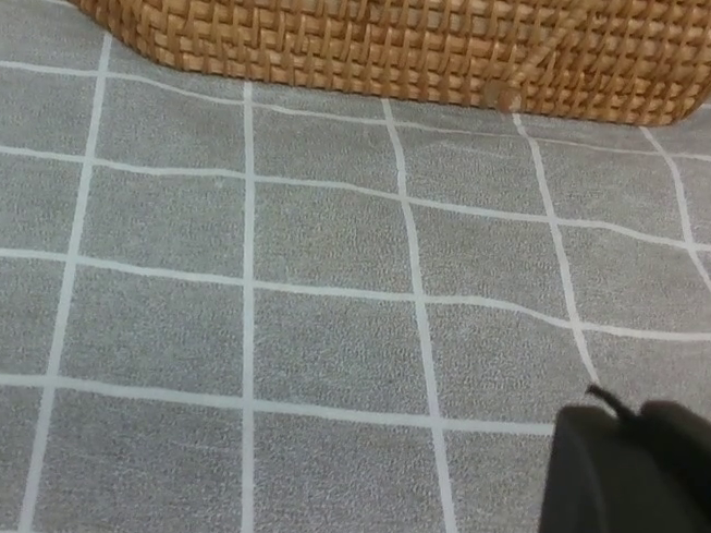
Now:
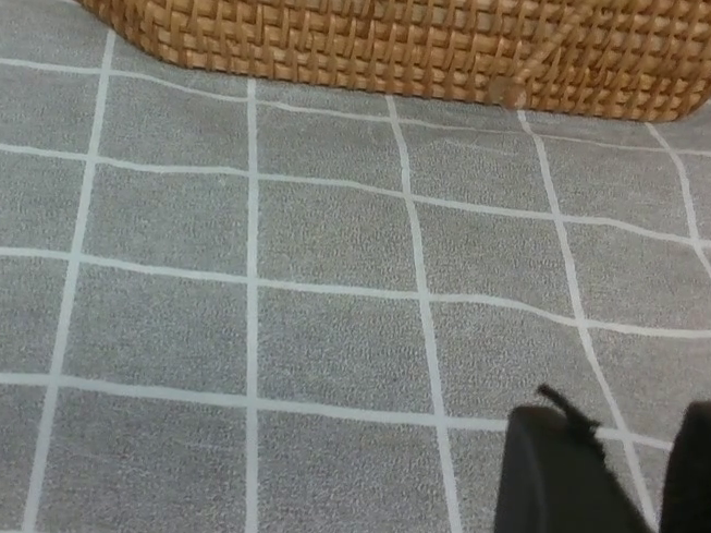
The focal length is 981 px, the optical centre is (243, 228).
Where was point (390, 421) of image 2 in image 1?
[385, 422]
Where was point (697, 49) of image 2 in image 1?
[691, 54]
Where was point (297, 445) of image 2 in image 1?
[293, 446]
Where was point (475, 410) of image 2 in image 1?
[470, 411]
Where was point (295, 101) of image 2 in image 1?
[291, 104]
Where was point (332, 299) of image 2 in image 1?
[328, 301]
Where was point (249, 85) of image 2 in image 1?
[246, 88]
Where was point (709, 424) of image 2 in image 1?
on the gripper
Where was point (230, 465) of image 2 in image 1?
[226, 466]
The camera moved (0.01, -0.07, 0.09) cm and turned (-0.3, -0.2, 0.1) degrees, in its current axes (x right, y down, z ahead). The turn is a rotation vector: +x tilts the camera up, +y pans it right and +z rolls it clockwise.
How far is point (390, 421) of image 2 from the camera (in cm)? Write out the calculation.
In image 1: (385, 422)
Lens distortion: small
Without the rotation = (385, 422) rotated by (0.3, 0.2, -0.1) degrees = (389, 417)
Disparity in y = 417 − 421 = -4 px, too small to triangulate
Depth by eye ≈ 24.6 cm
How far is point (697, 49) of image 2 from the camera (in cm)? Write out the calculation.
In image 1: (691, 54)
Lens distortion: small
Without the rotation = (691, 54) rotated by (0.3, 0.2, -0.1) degrees = (695, 48)
Disparity in x = 695 − 697 = -2 px, too small to triangulate
Depth by eye ≈ 33.0 cm
